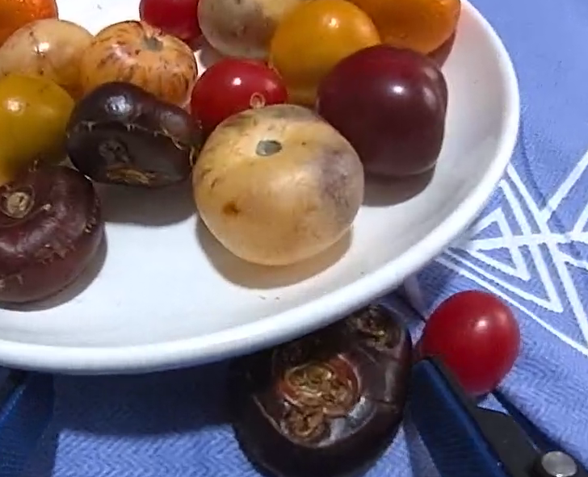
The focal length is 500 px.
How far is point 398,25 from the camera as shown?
0.164 metres

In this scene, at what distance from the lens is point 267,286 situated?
13.0cm

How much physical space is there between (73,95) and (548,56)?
233mm

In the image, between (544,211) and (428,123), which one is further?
(544,211)

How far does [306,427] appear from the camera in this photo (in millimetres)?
102

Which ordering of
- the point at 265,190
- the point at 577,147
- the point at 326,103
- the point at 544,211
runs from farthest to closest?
the point at 577,147
the point at 544,211
the point at 326,103
the point at 265,190

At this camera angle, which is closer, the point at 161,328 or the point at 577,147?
the point at 161,328

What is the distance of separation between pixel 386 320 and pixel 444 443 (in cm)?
3.5

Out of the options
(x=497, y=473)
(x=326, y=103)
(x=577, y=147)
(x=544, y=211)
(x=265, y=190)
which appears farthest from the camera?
(x=577, y=147)

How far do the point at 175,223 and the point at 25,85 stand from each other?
0.213 ft

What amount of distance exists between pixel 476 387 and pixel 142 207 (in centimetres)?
10.8

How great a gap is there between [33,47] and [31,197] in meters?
0.068

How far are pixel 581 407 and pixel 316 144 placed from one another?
0.106 m

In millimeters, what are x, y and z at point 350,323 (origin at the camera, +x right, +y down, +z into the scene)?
(14, 20, 116)

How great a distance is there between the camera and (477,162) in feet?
0.417

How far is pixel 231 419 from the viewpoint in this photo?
119mm

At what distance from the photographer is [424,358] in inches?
4.40

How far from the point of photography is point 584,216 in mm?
164

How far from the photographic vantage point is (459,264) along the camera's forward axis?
0.492 feet

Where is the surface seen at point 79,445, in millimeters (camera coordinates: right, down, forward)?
(-54, 54, 111)

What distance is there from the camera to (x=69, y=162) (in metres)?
0.139

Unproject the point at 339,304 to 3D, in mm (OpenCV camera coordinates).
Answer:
(9, 13, 94)
